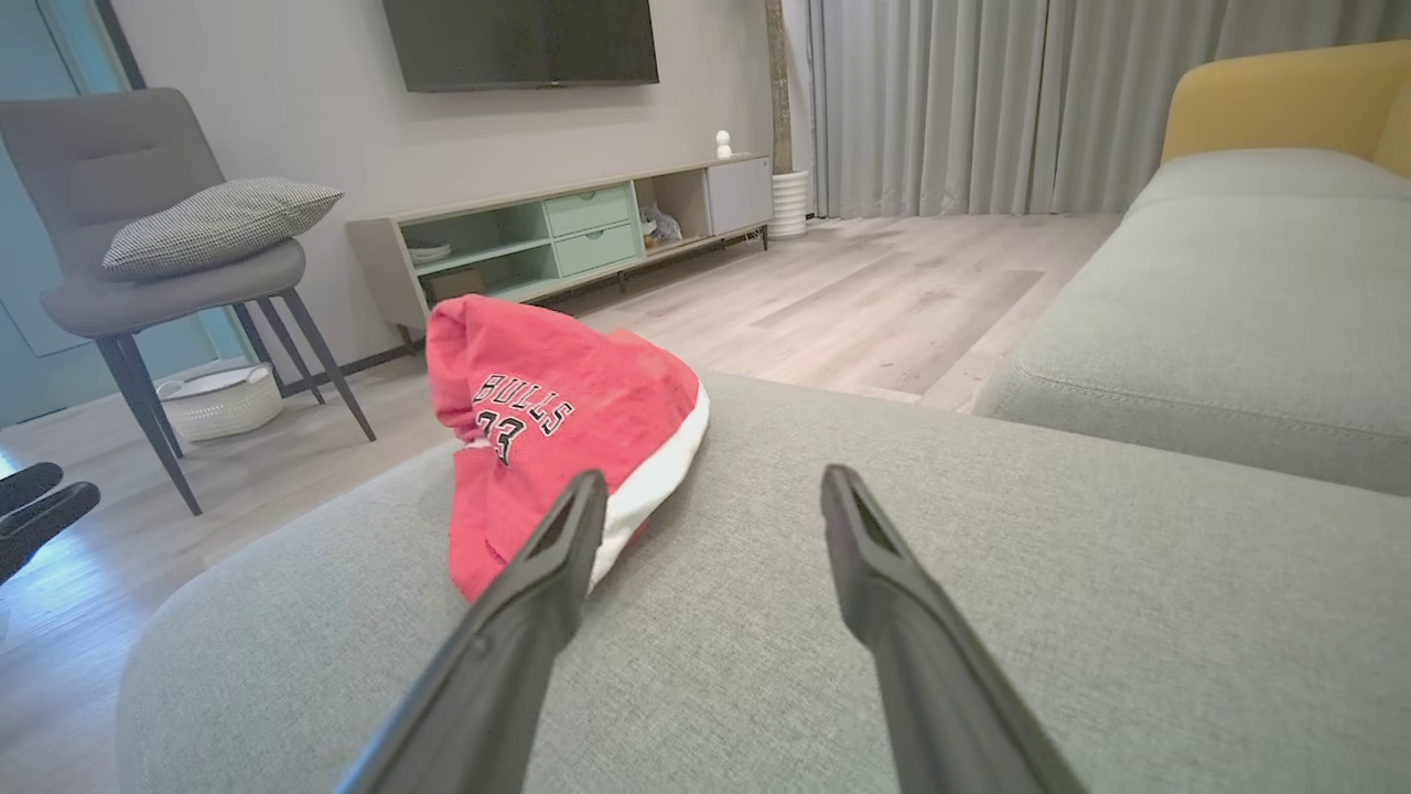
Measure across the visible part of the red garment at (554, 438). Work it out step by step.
True size ≈ 16.1 cm
Edges: (462, 449), (706, 422)
Size in pixels = sqrt((706 - 462)^2 + (449 - 422)^2) = 245 px
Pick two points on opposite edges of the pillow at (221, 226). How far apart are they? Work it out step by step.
True size ≈ 15.8 cm
Edges: (207, 188), (234, 262)
Size in pixels = sqrt((234 - 207)^2 + (262 - 188)^2) = 79 px
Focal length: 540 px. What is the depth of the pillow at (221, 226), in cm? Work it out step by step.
Distance = focal length * true size / size in pixels = 540 * 15.8 / 79 = 108.0 cm
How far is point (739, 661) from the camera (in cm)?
21.7
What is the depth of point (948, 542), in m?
0.258
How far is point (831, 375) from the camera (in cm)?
139.4
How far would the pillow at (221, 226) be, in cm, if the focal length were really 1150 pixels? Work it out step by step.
Distance = focal length * true size / size in pixels = 1150 * 15.8 / 79 = 230.0 cm
